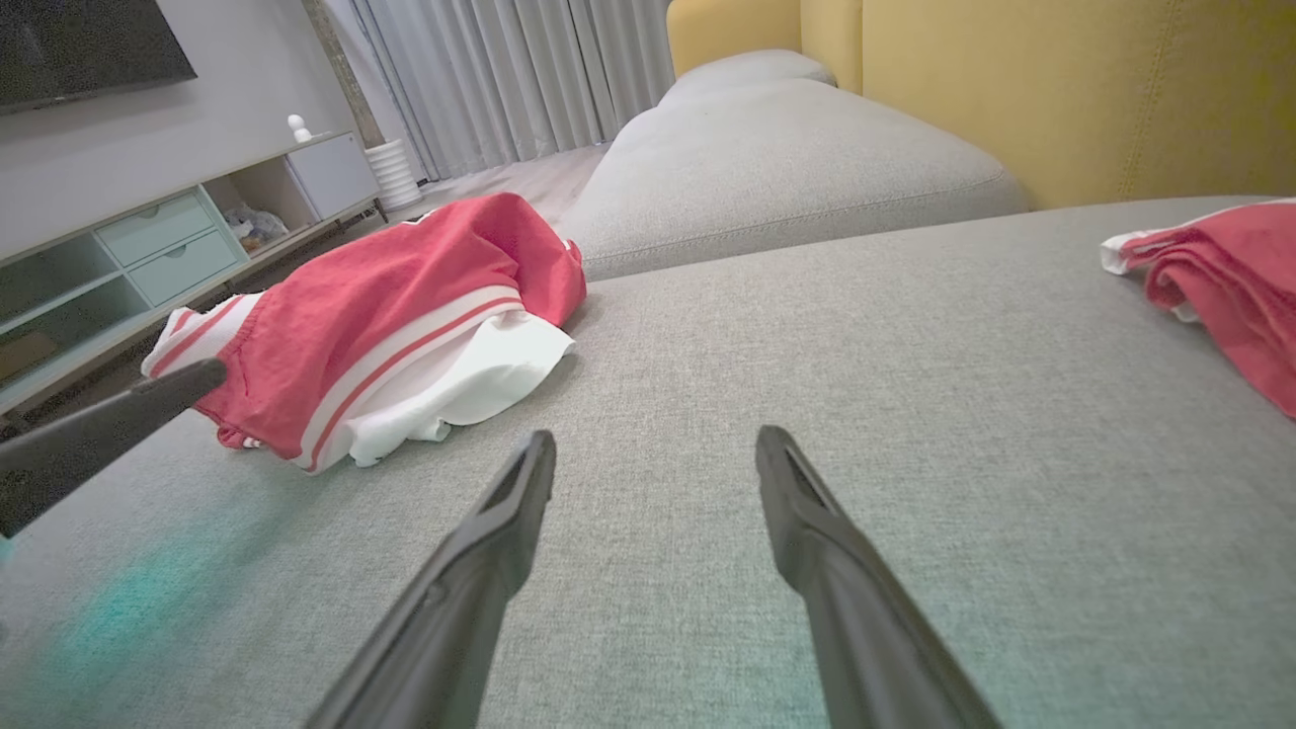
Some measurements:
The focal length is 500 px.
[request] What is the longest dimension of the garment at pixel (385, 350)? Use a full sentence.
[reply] In the real world, the longest dimension of the garment at pixel (385, 350) is about 19.7 cm.
